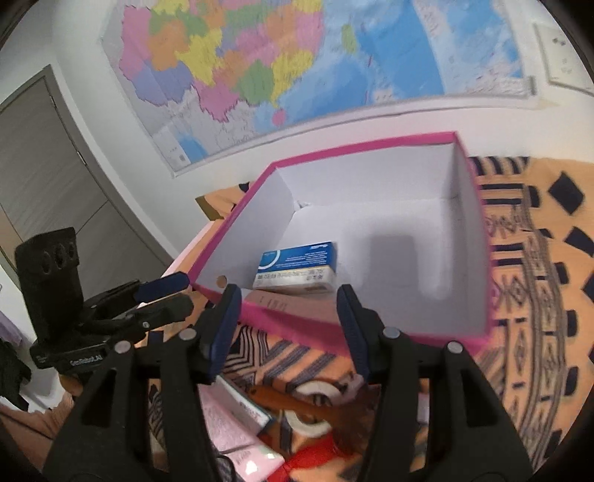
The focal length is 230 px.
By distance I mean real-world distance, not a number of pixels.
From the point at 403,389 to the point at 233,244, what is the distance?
0.939 feet

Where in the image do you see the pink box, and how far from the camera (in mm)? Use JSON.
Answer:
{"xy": [364, 147], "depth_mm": 279}

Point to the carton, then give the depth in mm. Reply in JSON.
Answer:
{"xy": [297, 267], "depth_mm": 289}

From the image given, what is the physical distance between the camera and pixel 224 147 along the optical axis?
0.488m

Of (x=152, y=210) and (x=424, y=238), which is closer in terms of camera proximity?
(x=424, y=238)

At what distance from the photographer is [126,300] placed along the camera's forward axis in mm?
175

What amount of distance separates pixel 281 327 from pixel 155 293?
0.126 m

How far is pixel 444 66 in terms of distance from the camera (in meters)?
0.175

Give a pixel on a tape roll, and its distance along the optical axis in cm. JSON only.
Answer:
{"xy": [308, 419], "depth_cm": 16.2}

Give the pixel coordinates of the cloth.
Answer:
[538,260]

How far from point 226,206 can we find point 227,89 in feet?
0.973

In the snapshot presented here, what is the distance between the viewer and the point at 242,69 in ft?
1.049

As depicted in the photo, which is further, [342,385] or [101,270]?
[101,270]

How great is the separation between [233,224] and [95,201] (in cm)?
129.1

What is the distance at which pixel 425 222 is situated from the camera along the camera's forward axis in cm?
26.7

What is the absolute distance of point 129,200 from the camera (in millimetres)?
1167

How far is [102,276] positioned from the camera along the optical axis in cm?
101.1

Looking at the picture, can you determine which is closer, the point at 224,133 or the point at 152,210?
the point at 224,133

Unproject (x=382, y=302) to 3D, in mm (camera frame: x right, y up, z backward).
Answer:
(104, -77, -228)

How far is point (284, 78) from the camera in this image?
30.3 centimetres

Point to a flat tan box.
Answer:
(275, 302)

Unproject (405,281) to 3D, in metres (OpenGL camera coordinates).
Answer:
(0.133, -0.055, -0.230)
